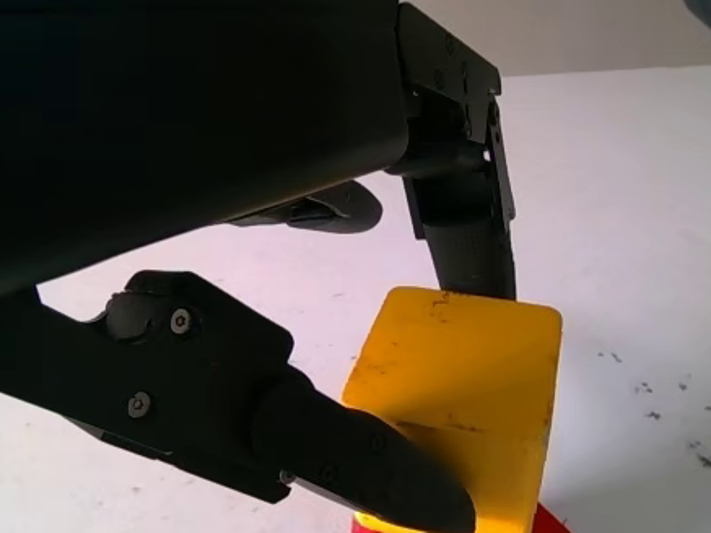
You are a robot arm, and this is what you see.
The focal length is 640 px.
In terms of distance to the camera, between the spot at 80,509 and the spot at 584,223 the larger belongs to the spot at 584,223.
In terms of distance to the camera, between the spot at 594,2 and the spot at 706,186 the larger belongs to the spot at 594,2.
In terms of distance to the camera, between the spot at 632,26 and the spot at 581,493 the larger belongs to the spot at 632,26.
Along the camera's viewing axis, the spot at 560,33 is 0.567 meters out.
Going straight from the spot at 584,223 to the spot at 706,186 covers 0.110 meters.
